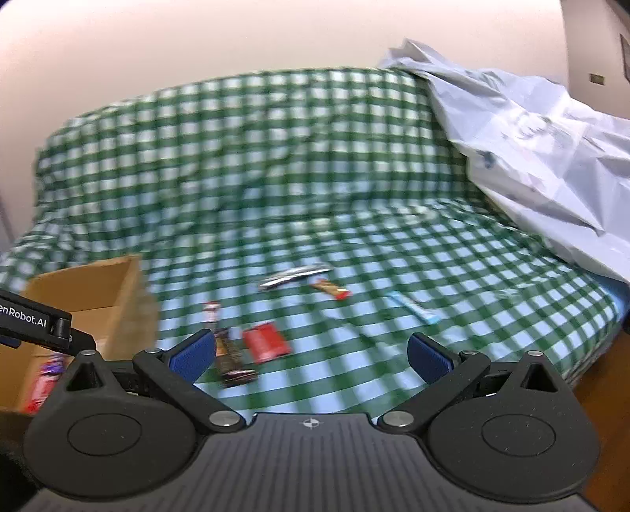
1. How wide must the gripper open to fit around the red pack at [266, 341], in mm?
57 millimeters
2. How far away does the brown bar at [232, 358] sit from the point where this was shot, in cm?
41.0 centimeters
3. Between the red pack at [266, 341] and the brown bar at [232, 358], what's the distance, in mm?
64 millimeters
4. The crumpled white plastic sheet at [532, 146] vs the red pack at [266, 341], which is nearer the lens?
the red pack
